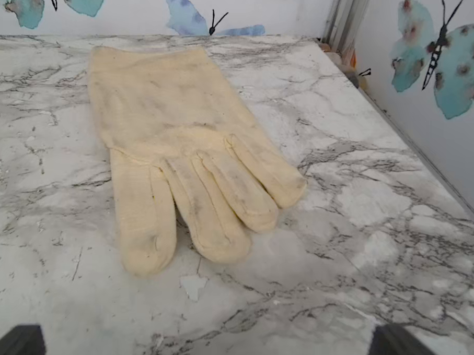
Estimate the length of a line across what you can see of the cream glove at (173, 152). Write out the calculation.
Physical span ≈ 12.3 cm
Edges: (110, 165), (265, 135)
Span in pixels = √((265 - 110)² + (165 - 135)²) = 158 px
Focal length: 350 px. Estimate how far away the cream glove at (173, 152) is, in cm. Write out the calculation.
Distance = focal length × physical span / span in pixels = 350 × 12.3 / 158 = 27.2 cm
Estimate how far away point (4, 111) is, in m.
0.300
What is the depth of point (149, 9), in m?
0.432
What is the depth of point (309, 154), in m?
0.288
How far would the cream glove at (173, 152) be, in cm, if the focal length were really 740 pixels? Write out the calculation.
Distance = focal length × physical span / span in pixels = 740 × 12.3 / 158 = 57.6 cm
